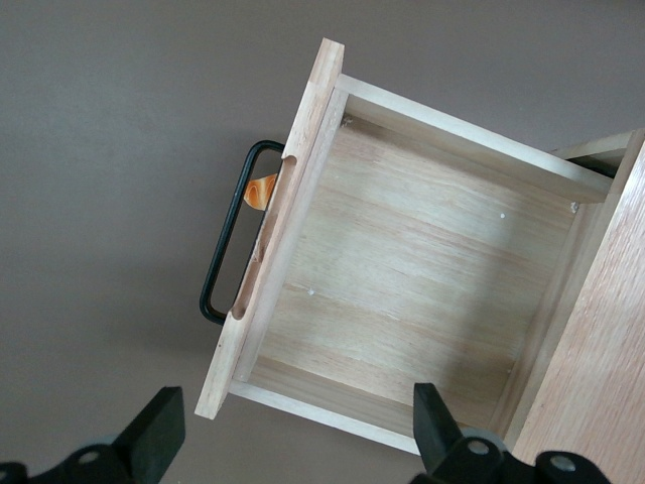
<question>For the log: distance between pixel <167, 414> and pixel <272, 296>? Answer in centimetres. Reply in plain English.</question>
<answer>A straight line from pixel <167, 414> to pixel <272, 296> would be 23.6 cm long.</answer>
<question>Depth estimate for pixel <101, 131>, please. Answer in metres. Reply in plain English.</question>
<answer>The estimated depth of pixel <101, 131> from the camera is 0.582 m.</answer>
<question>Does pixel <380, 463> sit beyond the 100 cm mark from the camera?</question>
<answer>No</answer>
